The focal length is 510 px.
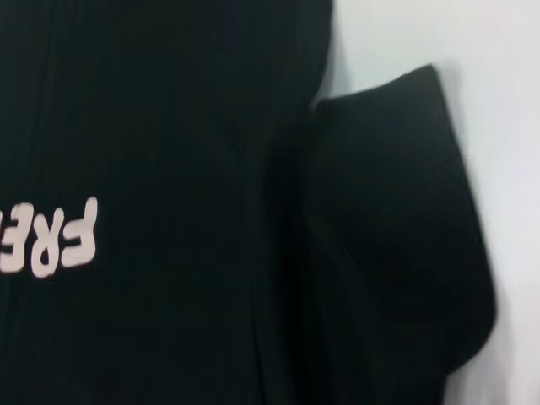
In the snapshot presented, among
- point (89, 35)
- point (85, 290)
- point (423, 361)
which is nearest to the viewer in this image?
point (423, 361)

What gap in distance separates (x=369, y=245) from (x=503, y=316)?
0.208 ft

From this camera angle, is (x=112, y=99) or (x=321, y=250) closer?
(x=321, y=250)

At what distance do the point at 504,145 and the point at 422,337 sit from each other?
9.0 cm

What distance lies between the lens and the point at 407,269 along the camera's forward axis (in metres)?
0.229

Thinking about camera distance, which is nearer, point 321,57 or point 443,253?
point 443,253

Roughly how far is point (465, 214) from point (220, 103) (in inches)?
6.47

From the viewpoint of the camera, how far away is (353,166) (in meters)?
0.258

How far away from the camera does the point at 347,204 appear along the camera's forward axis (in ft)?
0.832

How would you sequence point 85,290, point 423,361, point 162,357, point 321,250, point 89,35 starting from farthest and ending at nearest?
point 89,35, point 85,290, point 162,357, point 321,250, point 423,361

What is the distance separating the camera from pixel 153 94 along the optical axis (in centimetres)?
35.5

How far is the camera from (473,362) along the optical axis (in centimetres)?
20.8

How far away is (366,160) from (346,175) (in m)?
0.013

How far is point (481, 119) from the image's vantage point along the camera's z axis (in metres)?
0.232

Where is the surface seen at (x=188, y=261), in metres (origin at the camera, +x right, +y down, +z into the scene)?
(-0.051, 0.034, 0.299)

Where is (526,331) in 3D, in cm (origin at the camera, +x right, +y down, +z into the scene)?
(9.8, 4.9, 20.1)

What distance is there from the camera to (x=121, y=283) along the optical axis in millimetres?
325

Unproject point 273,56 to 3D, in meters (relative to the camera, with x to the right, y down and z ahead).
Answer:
(-0.001, -0.087, 0.304)

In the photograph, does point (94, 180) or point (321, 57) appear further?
point (94, 180)

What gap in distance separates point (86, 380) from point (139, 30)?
0.810ft

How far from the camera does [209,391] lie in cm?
26.7

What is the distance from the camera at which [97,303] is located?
331 millimetres

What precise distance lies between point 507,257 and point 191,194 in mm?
180
